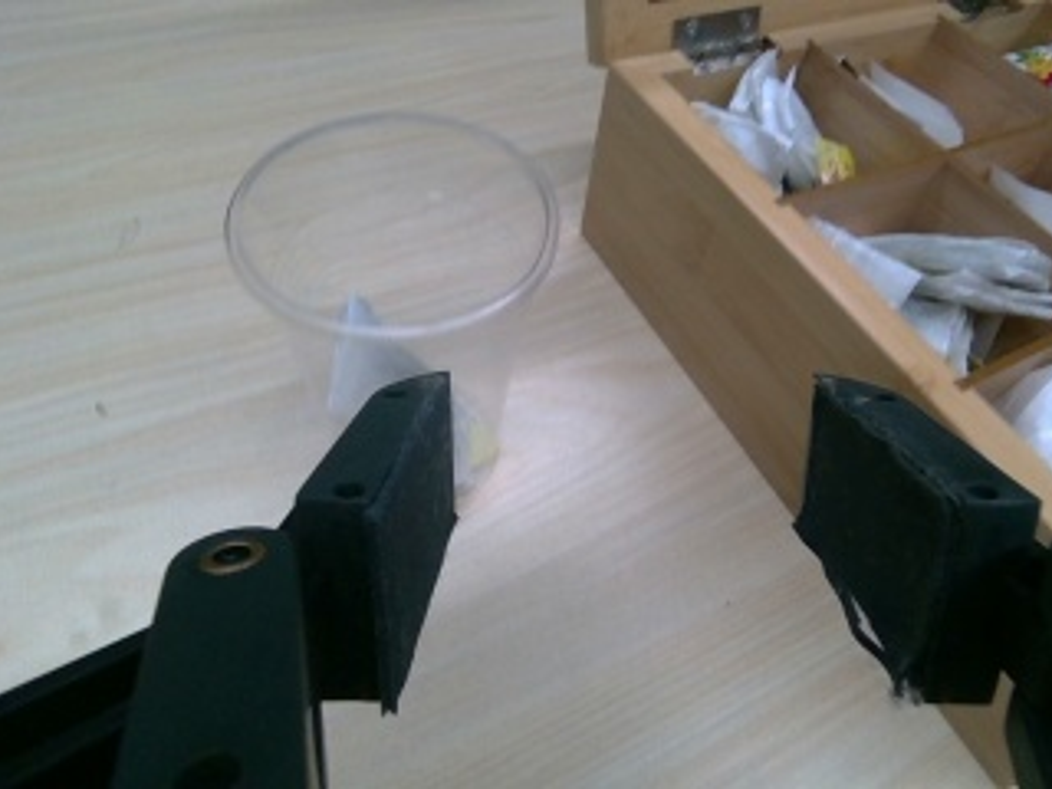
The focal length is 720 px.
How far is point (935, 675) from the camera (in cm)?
7.6
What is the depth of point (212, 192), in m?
0.287
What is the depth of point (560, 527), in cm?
21.7
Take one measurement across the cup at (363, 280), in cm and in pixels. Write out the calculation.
Physical span ≈ 6.2 cm
Opposite edges: (224, 240), (511, 323)
Span in the image = √((511 − 224)² + (323 − 240)²) = 299 px
